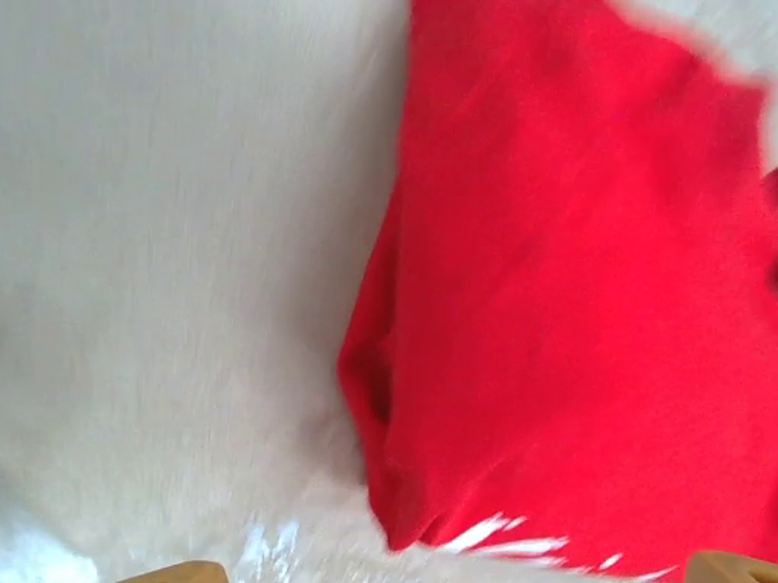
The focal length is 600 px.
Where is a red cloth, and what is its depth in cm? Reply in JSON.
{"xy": [608, 345], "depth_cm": 16.0}
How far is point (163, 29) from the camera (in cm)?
13.7
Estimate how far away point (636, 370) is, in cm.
16.7
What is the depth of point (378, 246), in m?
0.171
